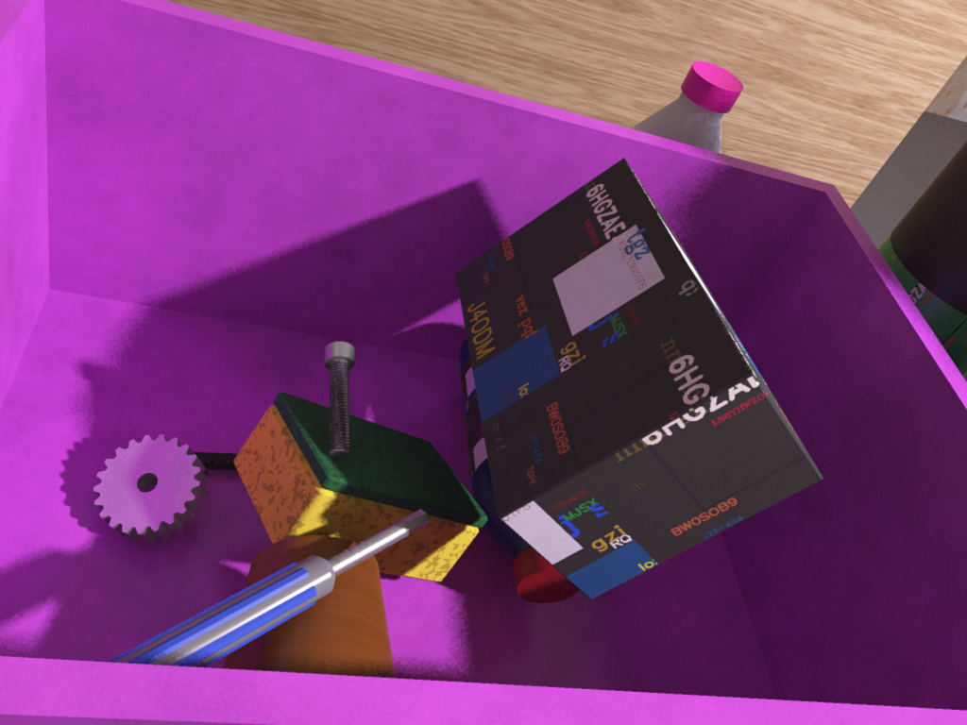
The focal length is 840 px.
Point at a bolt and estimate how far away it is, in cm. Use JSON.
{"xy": [339, 398], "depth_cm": 33.5}
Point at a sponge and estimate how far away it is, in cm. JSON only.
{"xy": [356, 487], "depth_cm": 32.1}
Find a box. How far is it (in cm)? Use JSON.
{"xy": [617, 391], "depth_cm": 28.9}
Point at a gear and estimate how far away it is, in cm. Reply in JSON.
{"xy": [135, 481], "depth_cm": 36.1}
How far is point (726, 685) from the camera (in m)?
0.413
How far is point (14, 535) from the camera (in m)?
0.349
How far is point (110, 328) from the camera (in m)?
0.441
